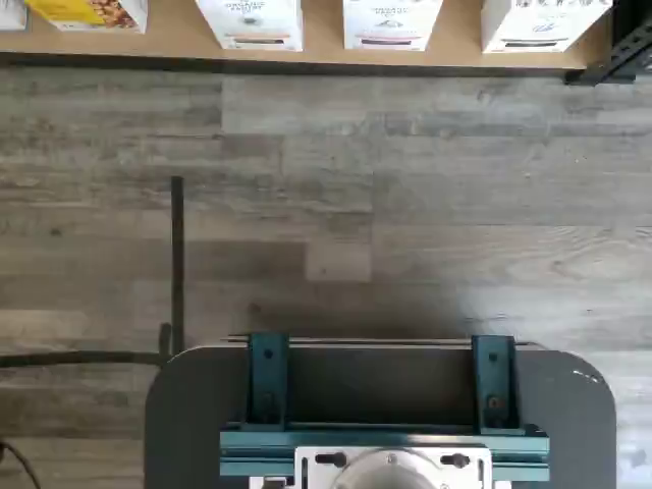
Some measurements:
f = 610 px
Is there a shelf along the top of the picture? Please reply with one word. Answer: Yes
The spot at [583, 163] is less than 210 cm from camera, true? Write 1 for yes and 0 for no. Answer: 1
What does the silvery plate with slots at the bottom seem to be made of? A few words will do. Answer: Bare metal, possibly aluminium
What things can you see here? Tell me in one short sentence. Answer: I can see boxes on a shelf, a plank floor, dark strips or cables, and a dark base with teal brackets and a silver plate.
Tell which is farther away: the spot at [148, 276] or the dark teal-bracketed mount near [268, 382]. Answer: The spot at [148, 276].
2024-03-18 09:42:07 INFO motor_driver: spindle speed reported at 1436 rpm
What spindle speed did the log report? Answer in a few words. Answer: 1436 rpm
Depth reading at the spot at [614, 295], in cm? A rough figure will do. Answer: About 98 cm.
